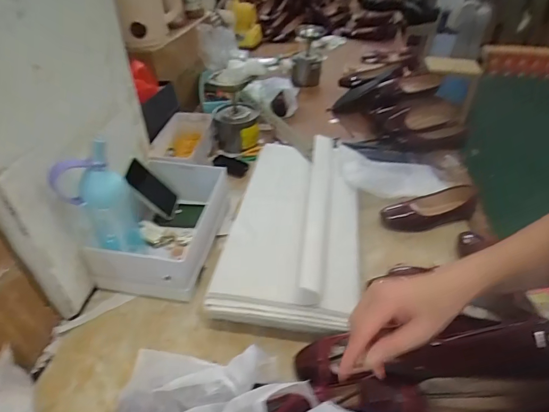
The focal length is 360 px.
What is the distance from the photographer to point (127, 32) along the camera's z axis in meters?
0.91

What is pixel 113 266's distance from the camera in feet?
2.28

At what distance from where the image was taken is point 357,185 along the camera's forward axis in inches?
36.96

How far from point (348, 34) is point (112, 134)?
1.52 meters

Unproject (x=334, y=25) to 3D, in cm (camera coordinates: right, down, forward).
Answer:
(31.2, -93.2, 187.0)

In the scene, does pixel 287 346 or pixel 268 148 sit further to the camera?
pixel 268 148

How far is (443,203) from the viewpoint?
909 millimetres

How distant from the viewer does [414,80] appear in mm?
1174

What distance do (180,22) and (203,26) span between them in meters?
0.12

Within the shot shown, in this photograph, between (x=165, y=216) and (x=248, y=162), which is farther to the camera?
(x=248, y=162)

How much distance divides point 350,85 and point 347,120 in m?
0.16

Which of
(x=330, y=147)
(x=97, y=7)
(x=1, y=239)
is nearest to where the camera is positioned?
(x=1, y=239)

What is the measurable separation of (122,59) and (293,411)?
2.256ft

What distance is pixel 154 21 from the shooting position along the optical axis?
0.95 metres

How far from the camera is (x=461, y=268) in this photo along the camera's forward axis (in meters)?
0.38

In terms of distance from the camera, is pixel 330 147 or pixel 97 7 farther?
pixel 330 147

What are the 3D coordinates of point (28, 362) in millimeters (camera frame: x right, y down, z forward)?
(-428, 271, 630)

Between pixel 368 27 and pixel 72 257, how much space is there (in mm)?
1705

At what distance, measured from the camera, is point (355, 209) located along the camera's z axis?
914 millimetres

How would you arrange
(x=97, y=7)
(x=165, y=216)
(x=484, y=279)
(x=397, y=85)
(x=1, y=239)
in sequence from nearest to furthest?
(x=484, y=279)
(x=1, y=239)
(x=97, y=7)
(x=165, y=216)
(x=397, y=85)

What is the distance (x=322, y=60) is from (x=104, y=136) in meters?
1.06

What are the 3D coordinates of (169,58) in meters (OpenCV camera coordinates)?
(-0.352, -0.495, 1.220)

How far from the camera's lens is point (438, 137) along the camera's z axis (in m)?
1.17
